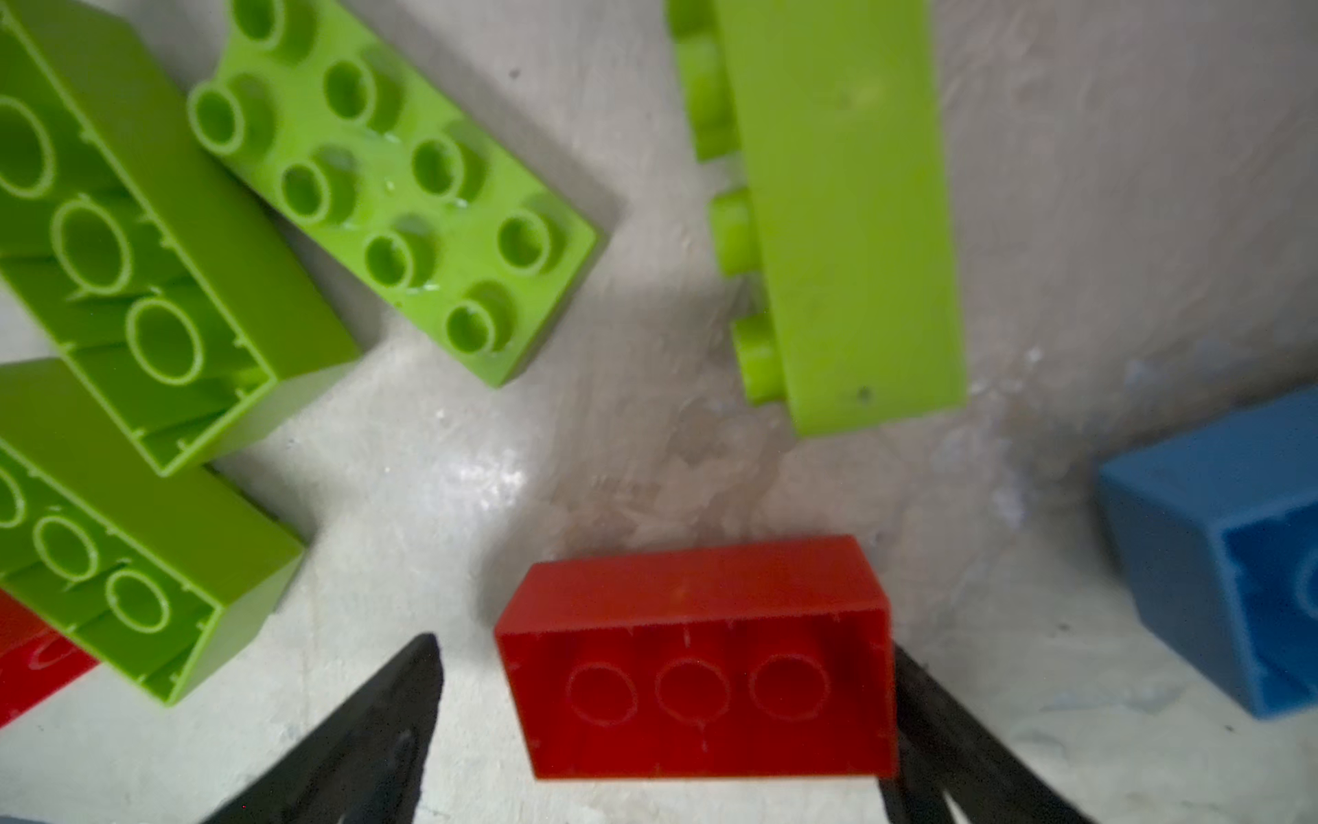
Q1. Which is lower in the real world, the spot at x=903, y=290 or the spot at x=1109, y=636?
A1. the spot at x=1109, y=636

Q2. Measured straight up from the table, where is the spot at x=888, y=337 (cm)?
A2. 3.1 cm

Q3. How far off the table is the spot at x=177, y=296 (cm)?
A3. 2.0 cm

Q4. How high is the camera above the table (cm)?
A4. 8.6 cm

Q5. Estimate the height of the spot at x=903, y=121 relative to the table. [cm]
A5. 3.1 cm

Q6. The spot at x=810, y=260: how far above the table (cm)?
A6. 3.1 cm

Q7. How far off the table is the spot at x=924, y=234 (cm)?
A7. 3.1 cm

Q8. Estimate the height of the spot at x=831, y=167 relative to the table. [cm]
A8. 3.1 cm

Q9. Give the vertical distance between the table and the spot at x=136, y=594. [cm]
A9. 1.9 cm

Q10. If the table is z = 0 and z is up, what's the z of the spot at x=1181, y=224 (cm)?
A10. 0.0 cm

